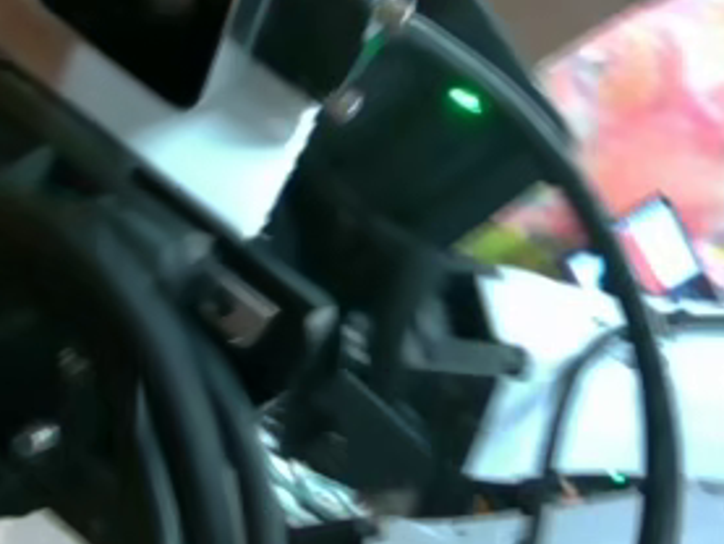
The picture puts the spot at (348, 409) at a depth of 25 cm.
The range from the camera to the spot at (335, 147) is 22 cm.
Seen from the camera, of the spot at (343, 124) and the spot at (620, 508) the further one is the spot at (620, 508).
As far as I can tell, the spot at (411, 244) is 25 cm from the camera.
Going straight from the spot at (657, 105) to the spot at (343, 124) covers 206 cm.
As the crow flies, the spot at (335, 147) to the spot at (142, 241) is 10 cm.
